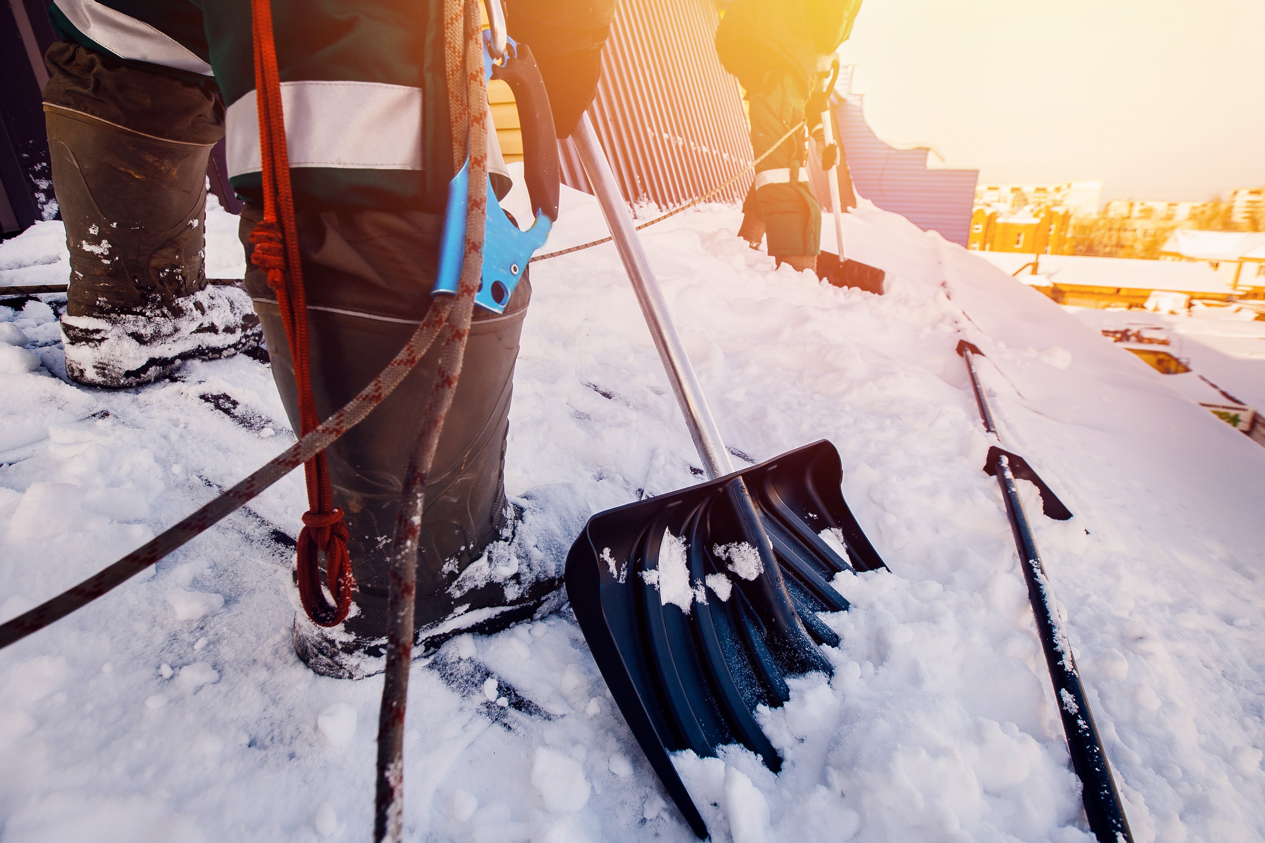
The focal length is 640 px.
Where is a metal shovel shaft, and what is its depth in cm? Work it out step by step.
Pixel: (697, 410)
Endpoints: (579, 121), (803, 671)
Size in the image = √((803 − 579)² + (671 − 121)²) = 594 px
True size ≈ 68.2 cm
Depth = focal length × true size ÷ size in the image = 640 × 68.2 ÷ 594 = 73.5 cm
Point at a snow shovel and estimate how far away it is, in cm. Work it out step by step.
Pixel: (830, 259)
Endpoints: (835, 59), (850, 284)
Size in the image = √((850 − 835)² + (284 − 59)²) = 225 px
True size ≈ 78.0 cm
Depth = focal length × true size ÷ size in the image = 640 × 78.0 ÷ 225 = 221.9 cm
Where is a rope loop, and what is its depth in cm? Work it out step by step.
Pixel: (335, 568)
Endpoints: (321, 512), (328, 626)
Size in the image = √((328 − 321)² + (626 − 512)²) = 114 px
True size ≈ 8.9 cm
Depth = focal length × true size ÷ size in the image = 640 × 8.9 ÷ 114 = 50.0 cm
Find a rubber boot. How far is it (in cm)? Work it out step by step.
Pixel: (377, 451)
Endpoints: (358, 213), (445, 637)
Size in the image = √((445 − 358)² + (637 − 213)²) = 433 px
True size ≈ 38.2 cm
Depth = focal length × true size ÷ size in the image = 640 × 38.2 ÷ 433 = 56.5 cm
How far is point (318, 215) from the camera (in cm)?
49.7
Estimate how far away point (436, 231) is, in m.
0.50
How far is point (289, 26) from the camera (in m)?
0.46
